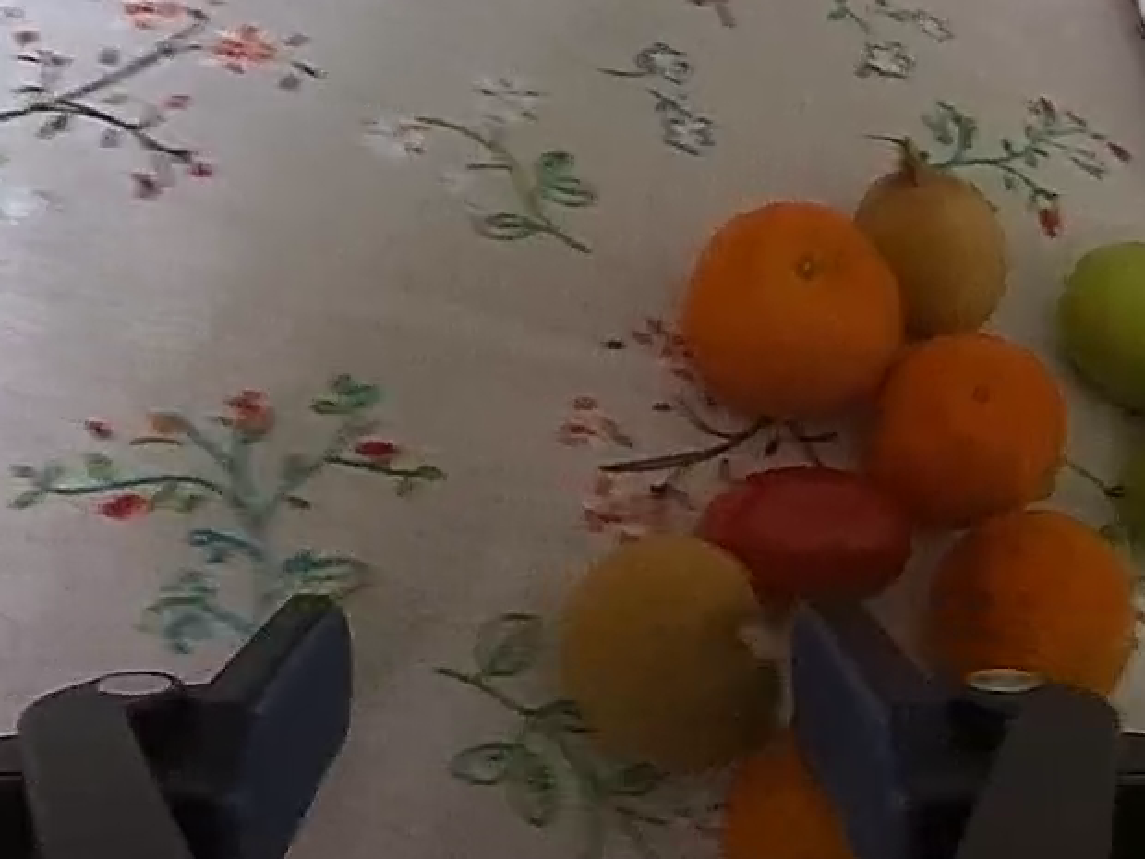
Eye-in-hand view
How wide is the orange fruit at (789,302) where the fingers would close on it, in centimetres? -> roughly 3 centimetres
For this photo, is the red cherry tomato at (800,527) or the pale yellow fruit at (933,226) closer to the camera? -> The red cherry tomato, I think.
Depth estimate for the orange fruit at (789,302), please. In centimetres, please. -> Maybe 20 centimetres.
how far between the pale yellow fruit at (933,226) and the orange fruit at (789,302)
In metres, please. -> 0.03 metres
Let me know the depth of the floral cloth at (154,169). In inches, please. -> 8 inches or so.
